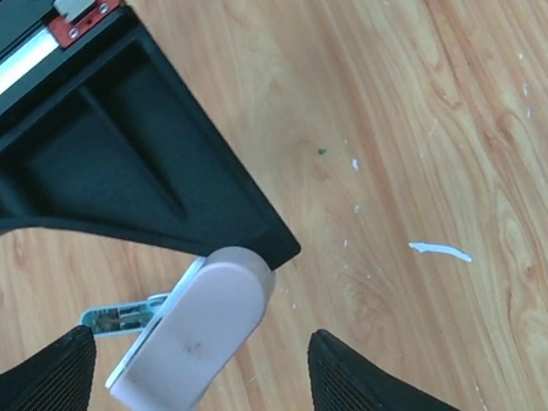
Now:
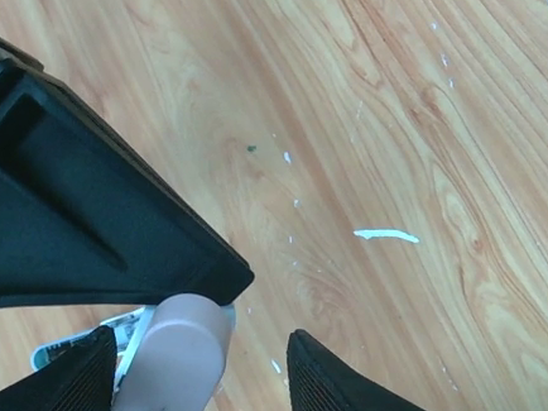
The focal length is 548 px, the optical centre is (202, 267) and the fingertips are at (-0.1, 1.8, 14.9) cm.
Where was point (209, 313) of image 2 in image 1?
[257, 265]
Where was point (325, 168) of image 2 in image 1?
[390, 179]
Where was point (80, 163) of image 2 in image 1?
[166, 115]
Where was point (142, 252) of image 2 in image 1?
[204, 206]
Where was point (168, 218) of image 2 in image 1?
[233, 179]
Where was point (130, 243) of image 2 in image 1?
[195, 196]
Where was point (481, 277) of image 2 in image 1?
[529, 304]
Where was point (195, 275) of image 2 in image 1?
[248, 235]
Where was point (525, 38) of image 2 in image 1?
out of view
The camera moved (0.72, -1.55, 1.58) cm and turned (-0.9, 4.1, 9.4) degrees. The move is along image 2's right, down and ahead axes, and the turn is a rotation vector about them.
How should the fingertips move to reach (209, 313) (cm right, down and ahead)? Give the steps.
Same point in image 1: (257, 265)
Lens distortion: small
With the camera's turn undone = (257, 265) rotated by (0.9, -4.1, -9.4) degrees = (216, 251)
Shift in y = 251 - 313 = -62 px
Pixels from centre = 251 - 267 = -16 px
Depth = (focal length · move down - pixels from centre · move ahead) / shift = (548 · (-1.55) - (-16) · 1.58) / (-62) = (-849.4 - (-25.28)) / (-62) = -824.12 / (-62) = 13.3 cm
Right of the camera = (x - centre x) · depth / focal length = (209 - 202) · 13.3 / 548 = 0.2 cm
Down from the camera = (y - centre y) · depth / focal length = (313 - 267) · 13.3 / 548 = 1.1 cm
Offset = (right, down, depth) - fingertips = (0.2, 1.1, 13.3) - (-0.1, 1.8, 14.9) = (0.3, -0.7, -1.6) cm
Between the fingers? maybe
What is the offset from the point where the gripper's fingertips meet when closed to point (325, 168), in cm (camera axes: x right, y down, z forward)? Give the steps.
Same point in image 1: (390, 179)
Lens distortion: small
With the camera's turn undone = (390, 179) rotated by (0.9, -4.1, -9.4) degrees = (331, 146)
Shift in y = 146 - 168 = -22 px
Pixels from centre = 146 - 267 = -121 px
Depth = (focal length · move down - pixels from centre · move ahead) / shift = (548 · (-1.55) - (-121) · 1.58) / (-22) = (-849.4 - (-191.18)) / (-22) = -658.22 / (-22) = 29.9 cm
Right of the camera = (x - centre x) · depth / focal length = (325 - 202) · 29.9 / 548 = 6.7 cm
Down from the camera = (y - centre y) · depth / focal length = (168 - 267) · 29.9 / 548 = -5.4 cm
Offset = (right, down, depth) - fingertips = (6.7, -5.4, 29.9) - (-0.1, 1.8, 14.9) = (6.8, -7.2, 15.0) cm
Between the fingers? no
